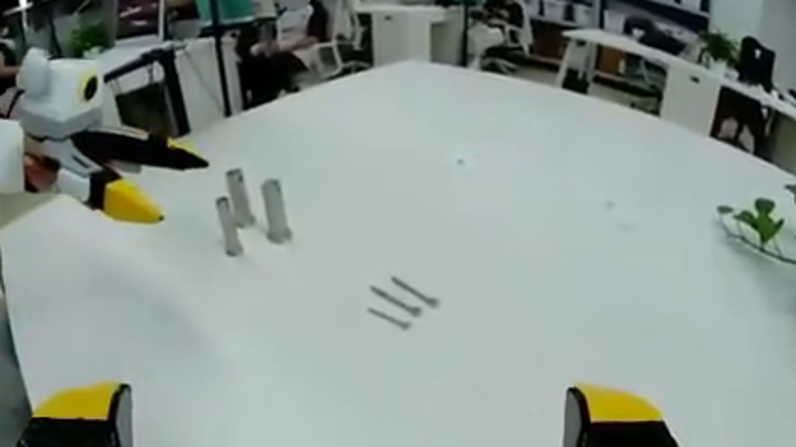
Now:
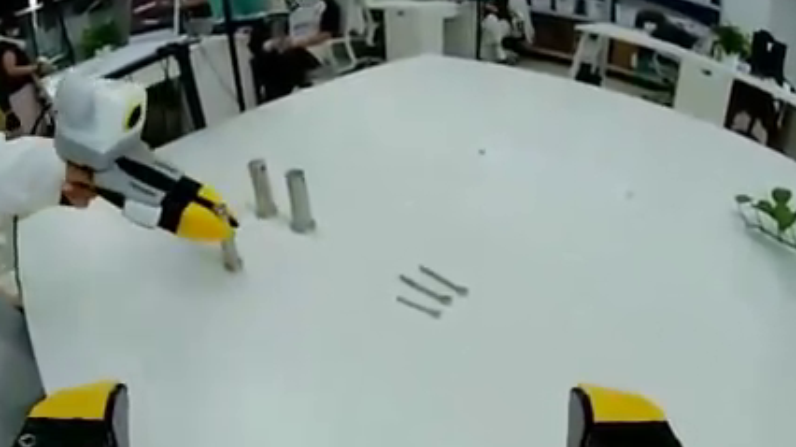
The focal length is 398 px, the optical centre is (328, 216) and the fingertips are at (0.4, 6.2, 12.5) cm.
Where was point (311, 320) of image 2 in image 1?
[285, 329]
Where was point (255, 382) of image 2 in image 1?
[232, 388]
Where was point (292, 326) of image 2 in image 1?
[268, 334]
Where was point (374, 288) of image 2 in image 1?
[348, 299]
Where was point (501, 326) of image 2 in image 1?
[474, 336]
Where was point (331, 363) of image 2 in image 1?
[305, 372]
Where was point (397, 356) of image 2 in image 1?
[368, 366]
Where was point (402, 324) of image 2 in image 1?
[377, 335]
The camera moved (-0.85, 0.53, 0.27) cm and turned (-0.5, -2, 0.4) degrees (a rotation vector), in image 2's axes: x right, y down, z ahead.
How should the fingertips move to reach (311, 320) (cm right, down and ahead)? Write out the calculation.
Match in image 1: (285, 329)
Lens distortion: small
With the camera's turn undone = (285, 329) rotated by (0.5, 2, -0.4) degrees = (300, 325)
Disparity in x = 300 - 311 = -11 px
Pixels from centre = 300 - 328 = -28 px
Depth = (focal length * move right - pixels from centre * move ahead) / disparity = (398 * (-0.85) - (-28) * 0.27) / (-11) = (-338.3 - (-7.56)) / (-11) = -330.74 / (-11) = 30.1 cm
Right of the camera ≈ -1.4 cm
Down from the camera ≈ 8.1 cm
Offset = (right, down, depth) - fingertips = (-1.4, 8.1, 30.1) - (0.4, 6.2, 12.5) = (-1.8, 1.9, 17.6) cm
Would closing now pinch that exact spot? no
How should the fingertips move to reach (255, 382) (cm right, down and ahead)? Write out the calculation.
Match in image 1: (232, 388)
Lens distortion: too large to triangulate
Estimated depth ≈ 26.3 cm
Right of the camera ≈ -5.3 cm
Down from the camera ≈ 11.8 cm
Offset = (right, down, depth) - fingertips = (-5.3, 11.8, 26.3) - (0.4, 6.2, 12.5) = (-5.7, 5.6, 13.8) cm
Would closing now pinch that exact spot? no
